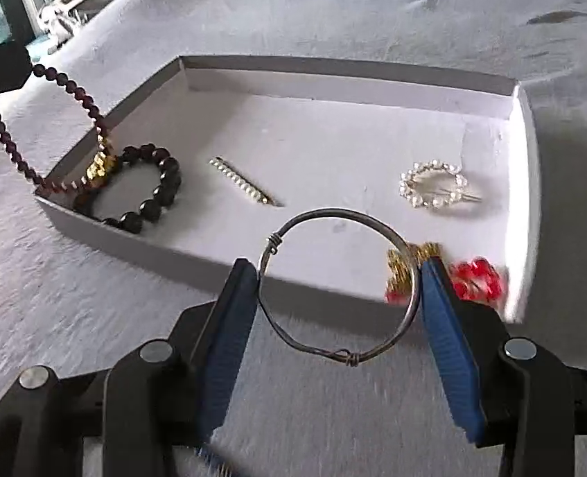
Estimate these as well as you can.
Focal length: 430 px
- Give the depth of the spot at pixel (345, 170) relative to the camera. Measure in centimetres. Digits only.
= 27.0
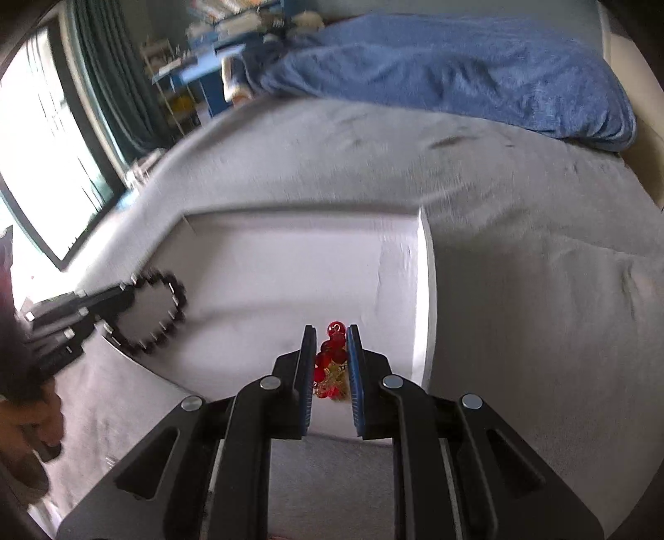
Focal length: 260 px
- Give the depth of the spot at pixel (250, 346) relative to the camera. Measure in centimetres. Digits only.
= 19.5
